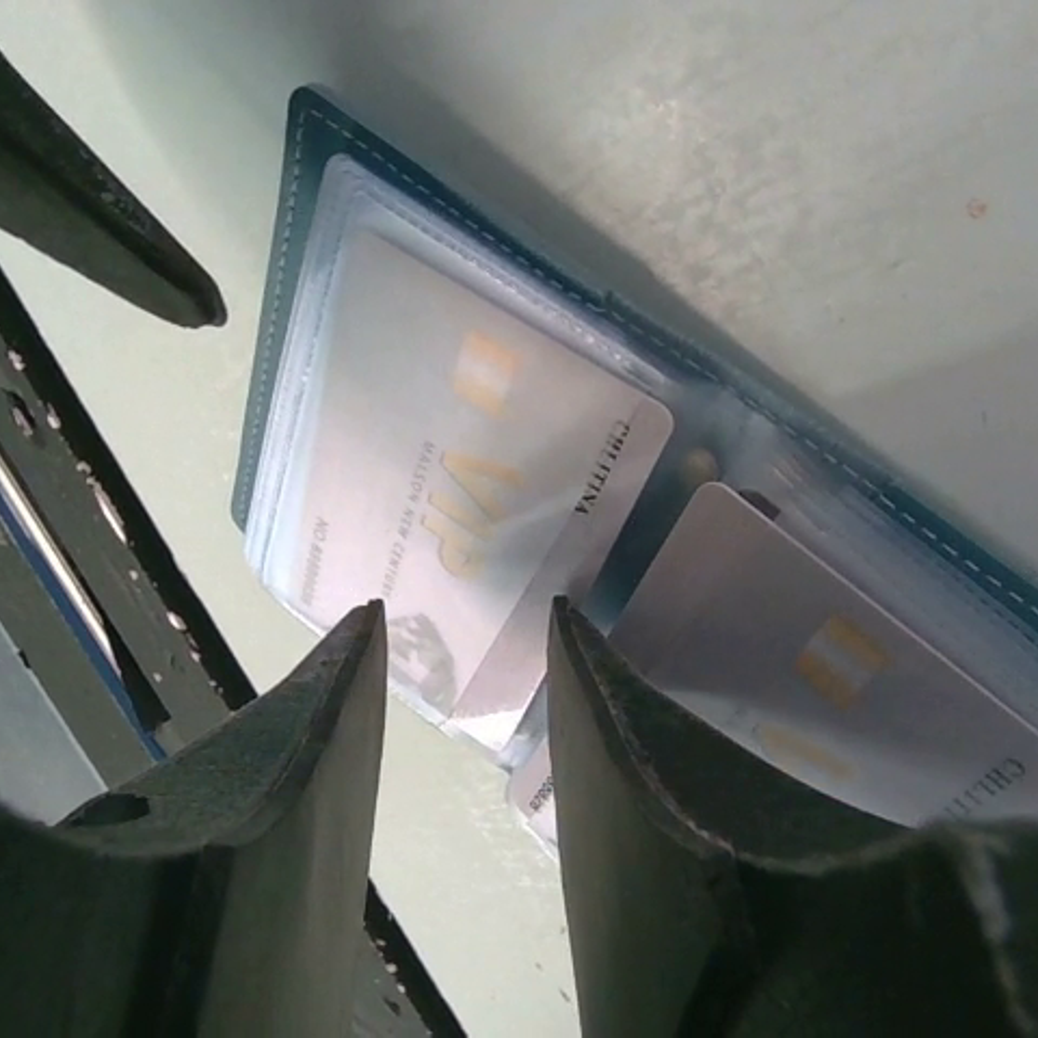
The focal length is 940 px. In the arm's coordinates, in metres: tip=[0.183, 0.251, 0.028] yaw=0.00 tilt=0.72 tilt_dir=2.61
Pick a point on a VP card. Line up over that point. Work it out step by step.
VP card: at (459, 466)
Spot straight below the gripper: (496, 599)
Gap right in the picture ≈ -0.006 m
Gap up in the picture ≈ 0.023 m
Picture right, in the arm's axes = (cos(yaw), sin(yaw)) = (cos(0.00), sin(0.00)) = (1.000, 0.000)
Picture up, in the arm's axes = (-sin(yaw), cos(yaw)) = (0.000, 1.000)
Move = gap right * picture right + gap up * picture up = -0.006 * (1.000, 0.000) + 0.023 * (0.000, 1.000) = (-0.006, 0.023) m
Goal = tip + move = (0.183, 0.251) + (-0.006, 0.023) = (0.177, 0.274) m
Distance to move = sqrt((-0.006)^2 + 0.023^2) = 0.024 m
Lined up before the move (within 0.02 m)? 0.024 >= 0.02, so no
